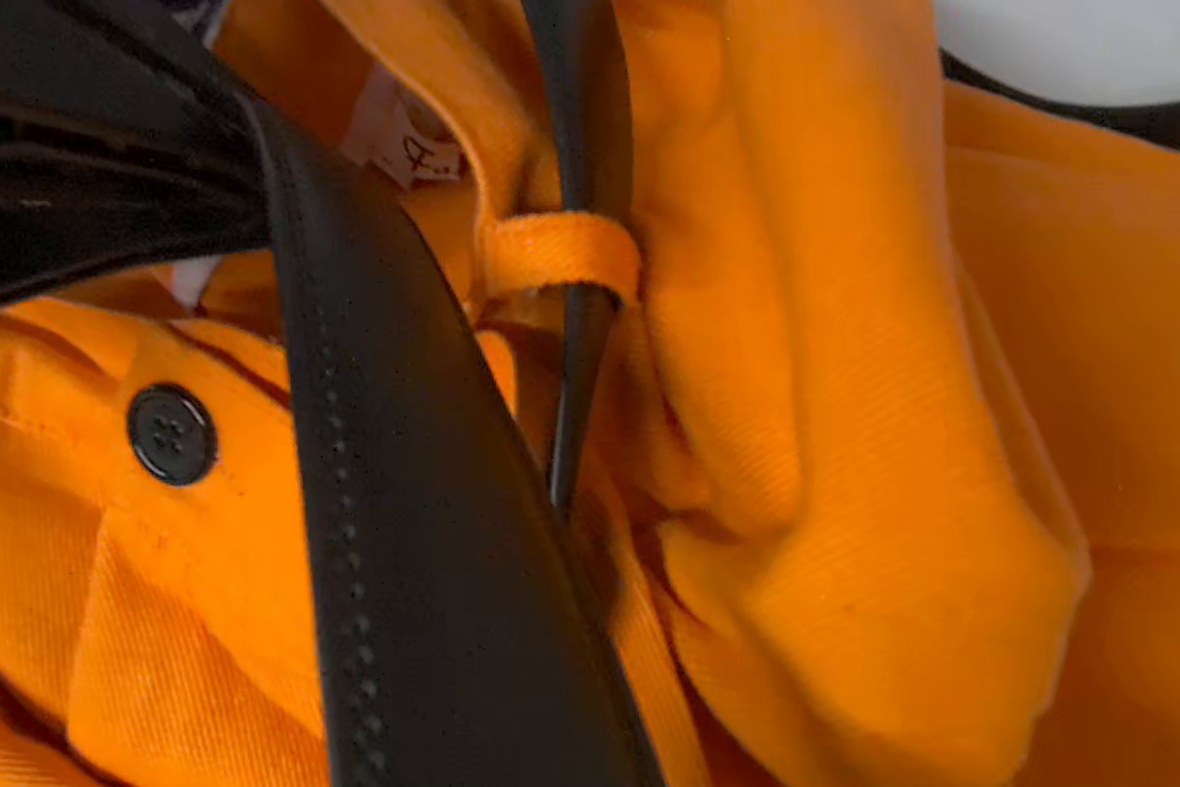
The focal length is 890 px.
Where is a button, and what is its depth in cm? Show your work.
Location: (169, 419)
Endpoints: (149, 388), (195, 480)
Apparent span = √((195 − 149)² + (480 − 388)²) = 103 px
True span ≈ 1.9 cm
Depth = focal length × true span / apparent span = 890 × 1.9 / 103 = 16.4 cm
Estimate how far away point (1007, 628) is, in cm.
11.6
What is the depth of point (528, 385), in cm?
15.4
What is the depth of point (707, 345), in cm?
15.3
